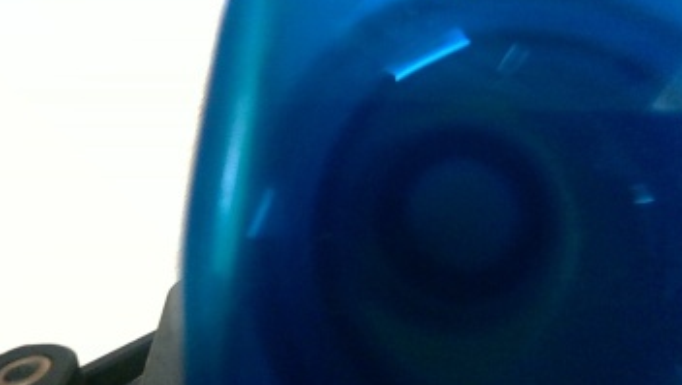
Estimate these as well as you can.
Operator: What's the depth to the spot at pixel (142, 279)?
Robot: 234 millimetres
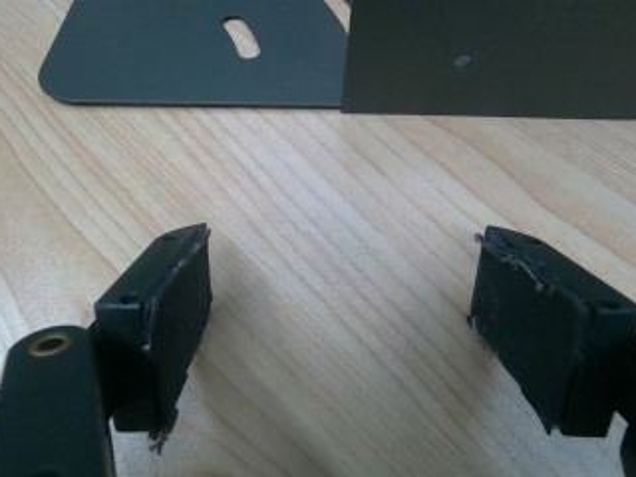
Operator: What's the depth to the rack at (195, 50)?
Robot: 149 millimetres
